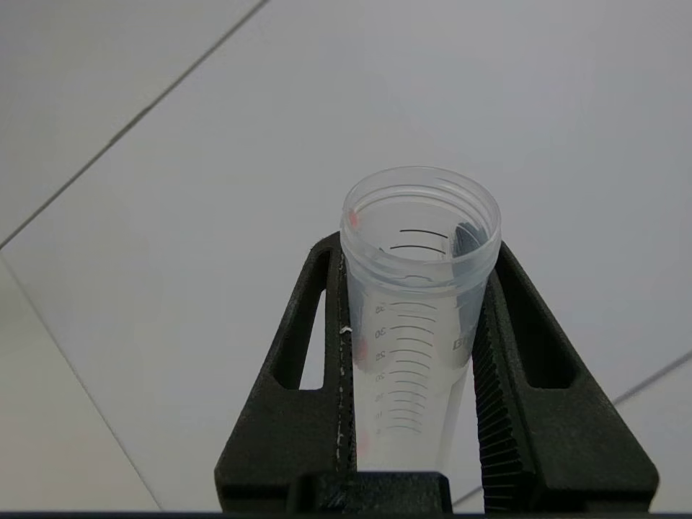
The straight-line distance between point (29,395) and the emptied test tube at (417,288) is 15 inches.
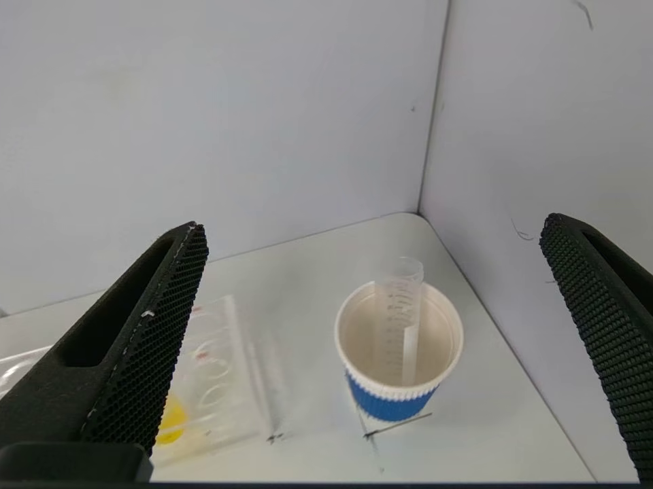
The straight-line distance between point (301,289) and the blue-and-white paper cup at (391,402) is 6 inches.
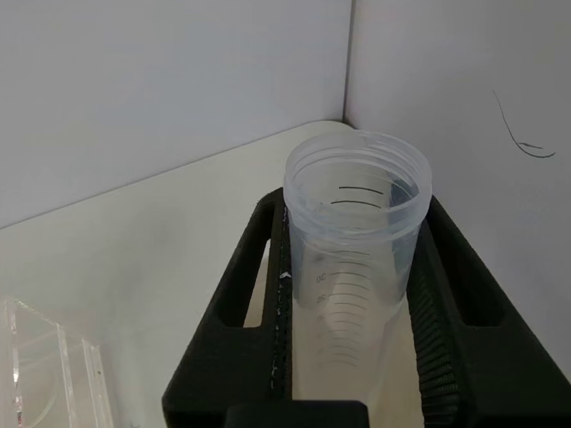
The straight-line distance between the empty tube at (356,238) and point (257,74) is 7 inches.
